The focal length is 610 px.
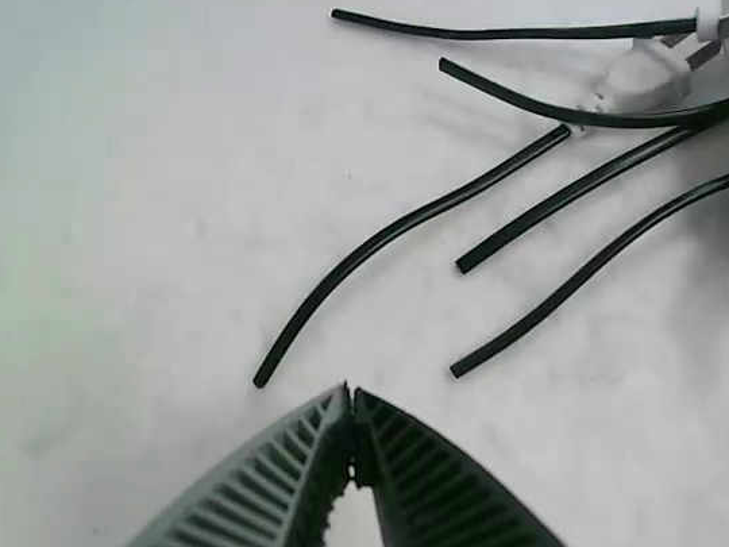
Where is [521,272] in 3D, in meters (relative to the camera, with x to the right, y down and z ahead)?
(0.042, 0.000, 0.164)

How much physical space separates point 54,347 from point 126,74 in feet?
0.31

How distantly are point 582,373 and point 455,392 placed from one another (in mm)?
32

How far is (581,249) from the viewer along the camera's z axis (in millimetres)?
163

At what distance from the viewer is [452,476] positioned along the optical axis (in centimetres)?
10.1

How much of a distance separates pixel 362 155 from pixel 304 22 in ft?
0.18

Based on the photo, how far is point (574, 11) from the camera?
18.6 cm

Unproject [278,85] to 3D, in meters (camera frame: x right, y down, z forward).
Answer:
(-0.027, -0.060, 0.197)

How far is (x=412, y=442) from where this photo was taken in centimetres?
11.0

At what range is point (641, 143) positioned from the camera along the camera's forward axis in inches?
6.73

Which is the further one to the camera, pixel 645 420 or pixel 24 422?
pixel 24 422

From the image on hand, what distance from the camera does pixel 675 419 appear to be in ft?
0.48

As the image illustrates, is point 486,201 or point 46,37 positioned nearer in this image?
point 486,201

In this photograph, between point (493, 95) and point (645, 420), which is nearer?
point (645, 420)

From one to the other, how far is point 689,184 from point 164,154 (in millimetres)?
154

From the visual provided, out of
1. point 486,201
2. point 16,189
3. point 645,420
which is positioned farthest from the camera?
point 16,189

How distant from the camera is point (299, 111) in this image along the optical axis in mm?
192

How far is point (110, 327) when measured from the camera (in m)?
0.18

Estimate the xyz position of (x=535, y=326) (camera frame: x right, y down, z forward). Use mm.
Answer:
(44, 14, 159)

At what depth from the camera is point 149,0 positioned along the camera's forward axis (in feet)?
0.71

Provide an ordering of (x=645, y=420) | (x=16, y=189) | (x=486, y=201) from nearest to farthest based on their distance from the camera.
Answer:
1. (x=645, y=420)
2. (x=486, y=201)
3. (x=16, y=189)

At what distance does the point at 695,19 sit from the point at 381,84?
0.09 metres

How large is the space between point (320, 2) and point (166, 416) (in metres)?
0.14
